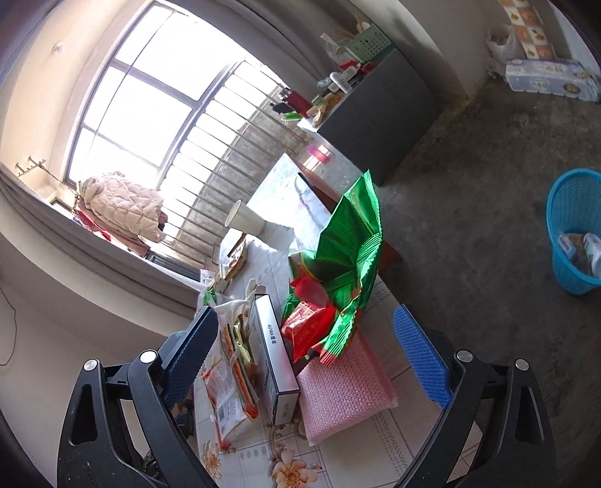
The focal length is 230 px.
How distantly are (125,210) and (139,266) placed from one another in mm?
717

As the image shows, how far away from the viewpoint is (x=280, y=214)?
531mm

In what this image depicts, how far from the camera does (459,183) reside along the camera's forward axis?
26.98 inches

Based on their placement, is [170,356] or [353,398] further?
[353,398]

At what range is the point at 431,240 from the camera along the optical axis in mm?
705

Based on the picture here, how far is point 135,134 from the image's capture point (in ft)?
5.402

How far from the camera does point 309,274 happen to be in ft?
0.939

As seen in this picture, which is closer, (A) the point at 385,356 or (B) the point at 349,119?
(A) the point at 385,356

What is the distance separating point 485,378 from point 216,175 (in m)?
2.362

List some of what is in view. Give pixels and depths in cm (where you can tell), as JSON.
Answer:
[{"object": "green wrapper", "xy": [346, 255], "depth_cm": 24.7}, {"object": "pink pouch", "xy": [346, 393], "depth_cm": 16.8}, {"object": "blue trash basket", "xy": [574, 233]}, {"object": "box", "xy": [274, 360], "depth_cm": 23.7}]

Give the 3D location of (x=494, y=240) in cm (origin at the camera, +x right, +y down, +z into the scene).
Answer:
(55.7, -2.0, 51.9)

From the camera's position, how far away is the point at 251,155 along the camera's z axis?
2066 mm

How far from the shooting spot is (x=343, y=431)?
17.5 cm

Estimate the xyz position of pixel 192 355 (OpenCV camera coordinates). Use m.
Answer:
(-0.047, 0.044, 0.078)

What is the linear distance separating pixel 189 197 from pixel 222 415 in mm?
2230

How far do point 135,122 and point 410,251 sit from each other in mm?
2567

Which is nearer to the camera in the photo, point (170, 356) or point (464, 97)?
point (170, 356)

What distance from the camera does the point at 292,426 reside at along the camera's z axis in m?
0.226
